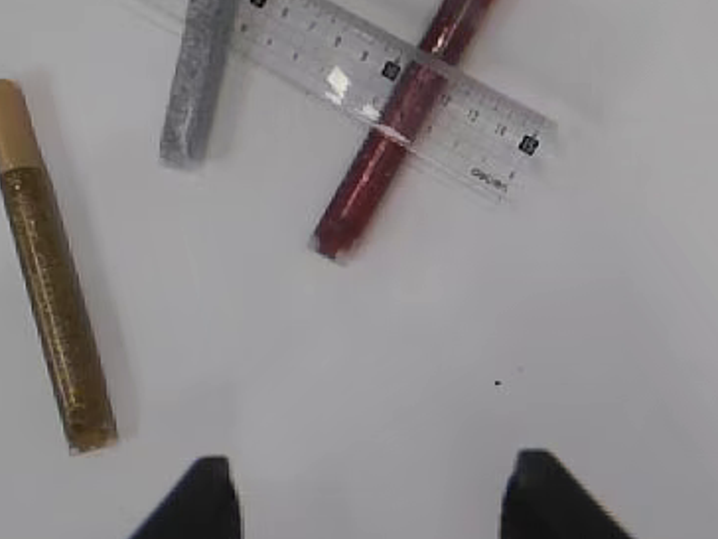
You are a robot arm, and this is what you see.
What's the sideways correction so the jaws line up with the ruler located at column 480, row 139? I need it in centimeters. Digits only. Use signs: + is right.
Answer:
4.0
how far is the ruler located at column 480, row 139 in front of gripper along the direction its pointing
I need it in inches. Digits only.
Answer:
7.7
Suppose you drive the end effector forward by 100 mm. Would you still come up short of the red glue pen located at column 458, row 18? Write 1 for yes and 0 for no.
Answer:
1
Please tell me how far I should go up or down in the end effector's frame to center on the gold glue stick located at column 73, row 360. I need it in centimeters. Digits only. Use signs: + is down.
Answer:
8.5
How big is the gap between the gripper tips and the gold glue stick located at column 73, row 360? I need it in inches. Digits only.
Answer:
8.9
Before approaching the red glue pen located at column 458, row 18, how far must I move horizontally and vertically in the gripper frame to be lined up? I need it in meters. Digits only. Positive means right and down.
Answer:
[0.034, -0.021]
